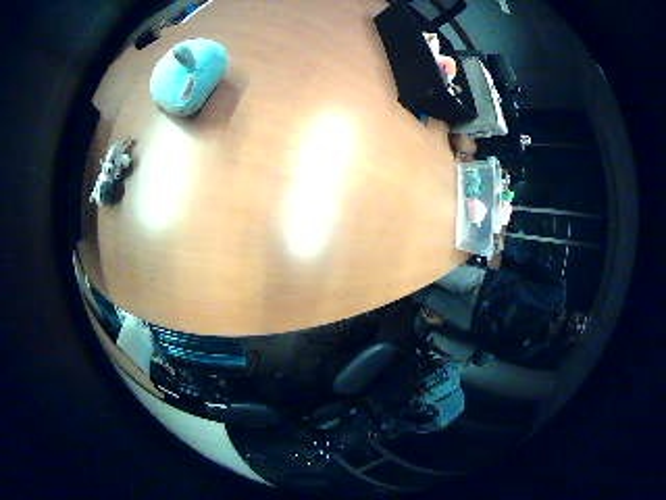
Does the spot at pixel [456, 207] fall at a range of less than 60 inches from the camera?
yep
How much greater is the camera distance to the spot at pixel [377, 136] than to the wooden table near [313, 136]? Tell me briefly.
Something like 3.3 inches.
